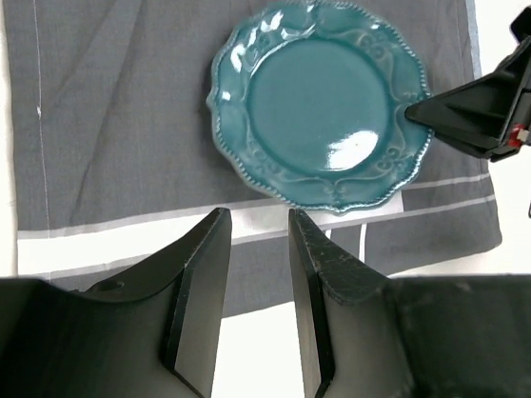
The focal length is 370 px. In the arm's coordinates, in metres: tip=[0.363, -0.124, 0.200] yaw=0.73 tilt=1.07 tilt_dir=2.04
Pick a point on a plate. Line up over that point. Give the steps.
Plate: at (317, 79)
Where the gripper would land: (172, 217)
Gap right in the image ≈ 0.126 m
Gap up in the image ≈ 0.130 m
Image right, in the arm's axes = (cos(yaw), sin(yaw)) = (cos(0.73), sin(0.73)) = (0.745, 0.667)
Image up, in the arm's axes = (-sin(yaw), cos(yaw)) = (-0.667, 0.745)
Move = gap right × image right + gap up × image up = 0.126 × (0.745, 0.667) + 0.130 × (-0.667, 0.745) = (0.007, 0.181) m
Goal = tip + move = (0.363, -0.124) + (0.007, 0.181) = (0.370, 0.057) m
Length of the move = √(0.007² + 0.181²) = 0.181 m
Already lined up (within 0.02 m)? 0.181 ≥ 0.02, so no
